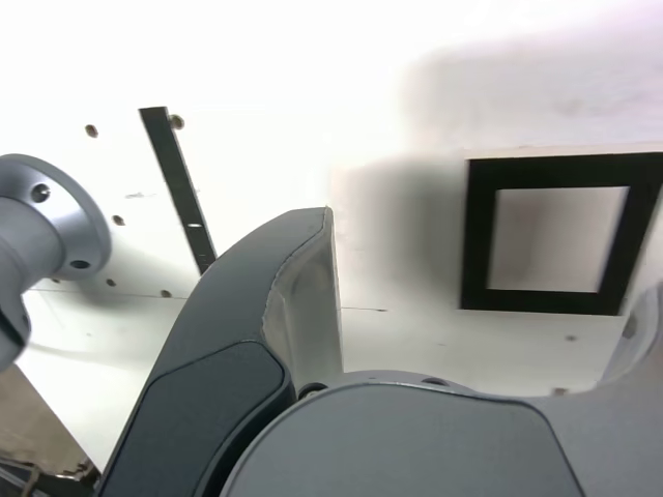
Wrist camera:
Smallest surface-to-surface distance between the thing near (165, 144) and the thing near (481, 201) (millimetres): 172
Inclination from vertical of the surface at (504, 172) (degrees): 89
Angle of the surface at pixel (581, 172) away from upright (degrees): 90
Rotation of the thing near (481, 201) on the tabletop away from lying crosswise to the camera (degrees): 82
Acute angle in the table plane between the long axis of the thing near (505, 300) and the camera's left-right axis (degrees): 7
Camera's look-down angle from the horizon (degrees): 54
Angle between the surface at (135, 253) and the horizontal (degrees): 0
